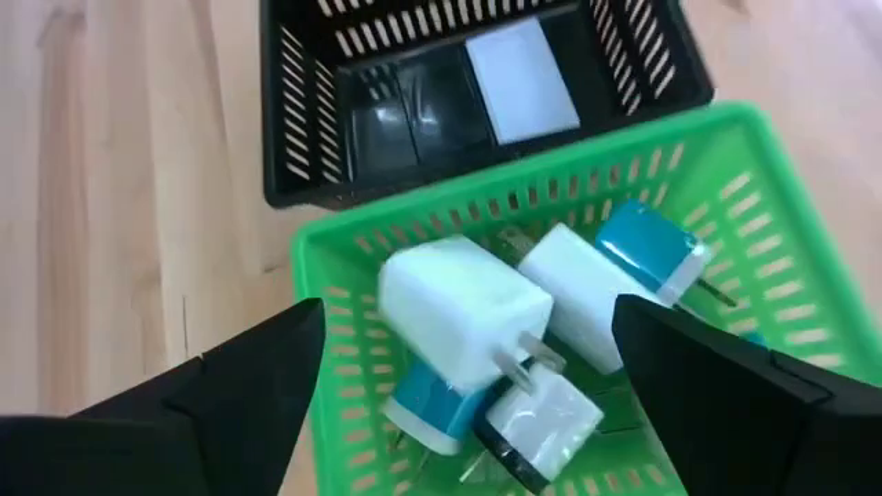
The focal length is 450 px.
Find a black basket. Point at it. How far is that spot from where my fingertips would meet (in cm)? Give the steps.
Where the fingertips would meet: at (482, 321), depth ≈ 10.9 cm
Black basket: at (345, 124), depth ≈ 22.3 cm
Ahead = object depth − fingertip depth = 22.3 − 10.9 = 11.4 cm
Right of the fingertips ≈ -5.7 cm
Down from the fingertips ≈ -7.8 cm
Total distance = √(ahead² + right² + down²) = √(11.4² + (-5.7)² + (-7.8)²) = 14.9 cm
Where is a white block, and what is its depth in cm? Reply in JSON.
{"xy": [462, 316], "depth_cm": 14.8}
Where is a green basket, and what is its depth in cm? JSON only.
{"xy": [717, 164], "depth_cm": 14.4}
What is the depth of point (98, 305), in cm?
23.1
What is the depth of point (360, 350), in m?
0.164
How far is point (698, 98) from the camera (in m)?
0.143
